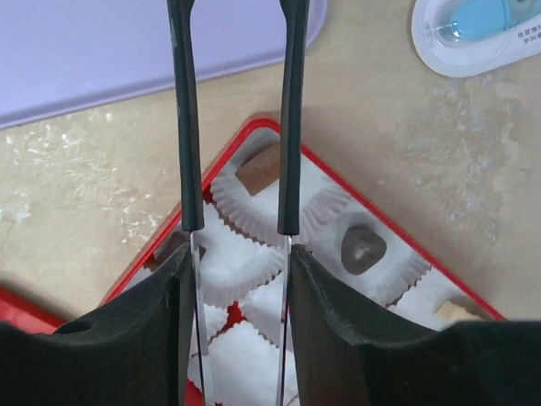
**So how far is pixel x=242, y=322 from pixel x=446, y=123?
[A] 313mm [B] 205mm [C] 727mm [D] 477mm**
[B]

**So how far is pixel x=422, y=271 from pixel x=66, y=110?
[A] 137mm [B] 269mm**
[B]

**So how far is pixel x=266, y=155 from pixel x=90, y=257?
[A] 85mm [B] 46mm [C] 157mm**
[C]

**How far into the scene is pixel x=422, y=271, counting from the camera?
[A] 128mm [B] 85mm [C] 194mm [D] 292mm**
[D]

**Estimate how far from the lens pixel x=266, y=155 is.
[A] 164mm [B] 102mm [C] 264mm**
[C]

**From where this photo was taken, how far away is pixel x=90, y=257?
[A] 297mm [B] 169mm**
[A]

